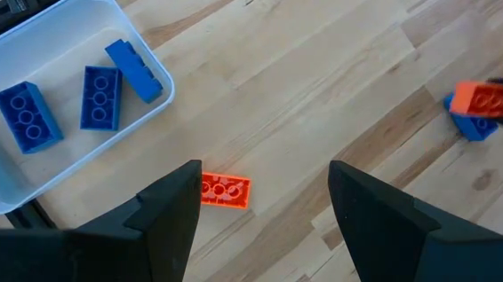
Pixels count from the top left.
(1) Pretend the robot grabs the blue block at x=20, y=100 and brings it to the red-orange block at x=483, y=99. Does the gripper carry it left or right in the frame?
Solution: Right.
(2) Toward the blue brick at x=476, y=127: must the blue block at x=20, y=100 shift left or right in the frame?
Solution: Right.
